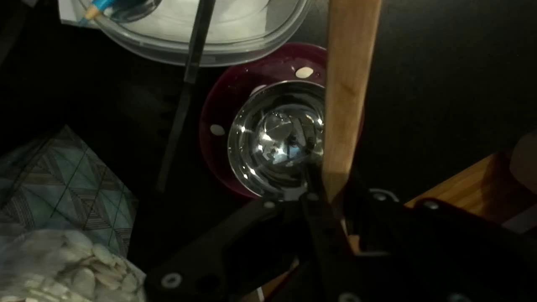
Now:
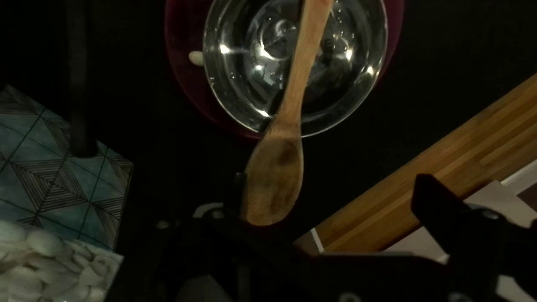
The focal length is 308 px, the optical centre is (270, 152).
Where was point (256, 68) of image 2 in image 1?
[258, 147]
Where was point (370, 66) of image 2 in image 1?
hidden
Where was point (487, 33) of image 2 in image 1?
[418, 144]
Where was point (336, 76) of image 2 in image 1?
[315, 161]
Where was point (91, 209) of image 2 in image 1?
[113, 234]
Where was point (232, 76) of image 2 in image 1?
[241, 149]
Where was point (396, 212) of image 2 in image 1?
hidden
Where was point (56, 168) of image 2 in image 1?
[94, 197]
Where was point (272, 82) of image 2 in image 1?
[268, 158]
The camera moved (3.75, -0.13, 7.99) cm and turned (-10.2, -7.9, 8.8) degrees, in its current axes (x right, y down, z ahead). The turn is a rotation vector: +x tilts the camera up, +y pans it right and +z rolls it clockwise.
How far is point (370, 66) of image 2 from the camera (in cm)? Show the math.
Match in image 1: hidden, so can't triangulate
Depth ≈ 20.9 cm
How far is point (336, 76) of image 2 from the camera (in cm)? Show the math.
Match in image 1: (315, 161)
Lens distortion: small
Corrected for the turn = (315, 161) rotated by (10.2, 7.9, -8.8) degrees = (357, 95)
Disparity in x = 357 − 336 = 21 px
Pixels from centre = 357 − 270 = 87 px
Depth = (focal length × move right − pixels from centre × move ahead) ÷ disparity = (308 × 3.75 − 87 × 7.99) ÷ 21 = (1155 − 695.13) ÷ 21 = 459.87 ÷ 21 = 21.9 cm
